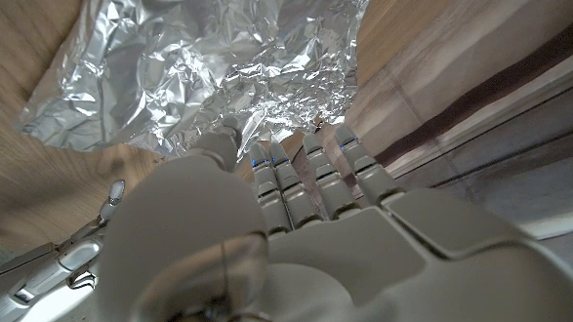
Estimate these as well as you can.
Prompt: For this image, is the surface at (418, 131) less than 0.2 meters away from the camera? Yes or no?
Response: no

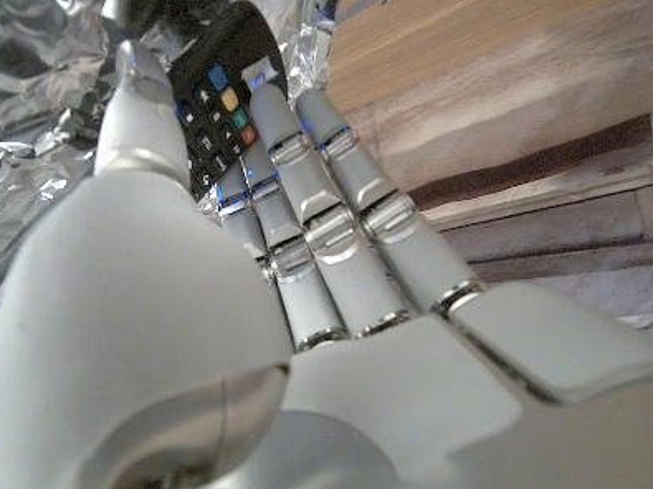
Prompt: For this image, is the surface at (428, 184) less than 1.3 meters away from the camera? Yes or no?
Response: yes

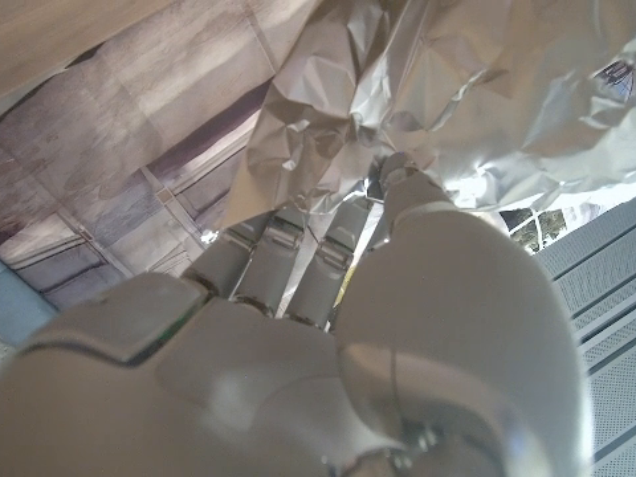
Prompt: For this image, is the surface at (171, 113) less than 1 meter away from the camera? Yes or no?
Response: yes

